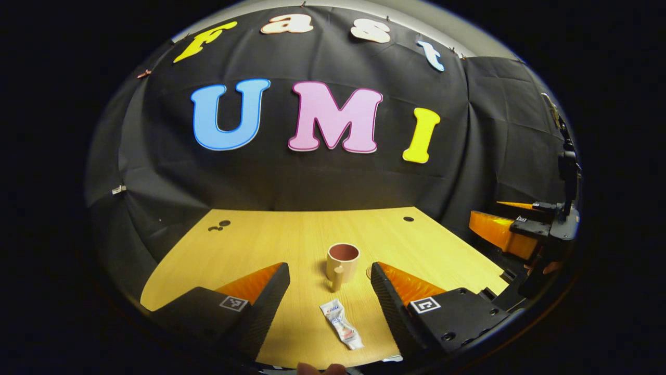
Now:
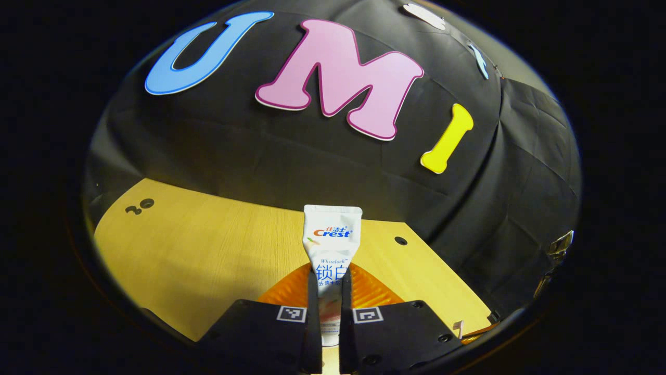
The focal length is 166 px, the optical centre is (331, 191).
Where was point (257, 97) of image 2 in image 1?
[290, 147]
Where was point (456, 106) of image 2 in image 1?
[416, 110]
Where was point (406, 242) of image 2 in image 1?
[412, 219]
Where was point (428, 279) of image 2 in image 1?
[429, 237]
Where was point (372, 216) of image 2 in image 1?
[387, 206]
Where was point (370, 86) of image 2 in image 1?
[350, 122]
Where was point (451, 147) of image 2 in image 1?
[426, 141]
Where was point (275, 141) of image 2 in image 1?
[306, 169]
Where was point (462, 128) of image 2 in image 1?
[430, 124]
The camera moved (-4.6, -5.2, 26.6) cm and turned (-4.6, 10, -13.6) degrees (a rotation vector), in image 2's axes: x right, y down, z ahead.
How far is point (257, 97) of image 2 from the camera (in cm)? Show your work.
In image 1: (290, 147)
Lens distortion: too large to triangulate
Estimated depth ≈ 29.0 cm
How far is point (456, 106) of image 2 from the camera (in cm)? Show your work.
In image 1: (416, 110)
Lens distortion: too large to triangulate
Estimated depth ≈ 38.2 cm
